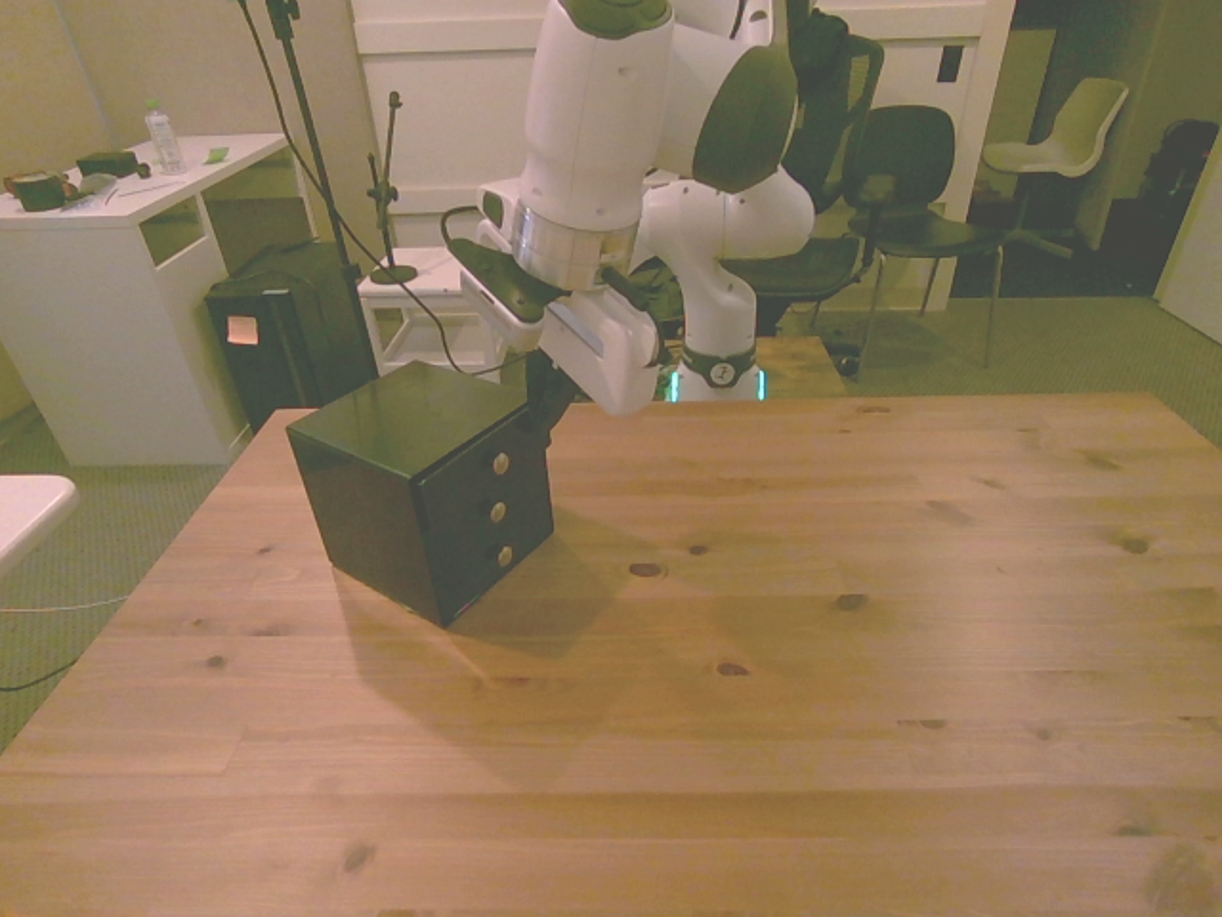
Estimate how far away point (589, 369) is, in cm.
54.8
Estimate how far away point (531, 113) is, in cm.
45.9
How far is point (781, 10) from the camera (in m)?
0.58
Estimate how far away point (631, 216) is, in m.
0.50
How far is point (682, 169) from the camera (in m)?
0.53
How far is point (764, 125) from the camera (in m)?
0.50
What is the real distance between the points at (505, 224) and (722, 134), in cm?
16.3
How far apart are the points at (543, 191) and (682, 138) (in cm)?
10.9
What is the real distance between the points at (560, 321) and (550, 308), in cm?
1.5
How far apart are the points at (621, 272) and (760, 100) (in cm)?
14.3
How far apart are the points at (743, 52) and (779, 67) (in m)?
0.03
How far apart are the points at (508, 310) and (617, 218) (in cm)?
15.1
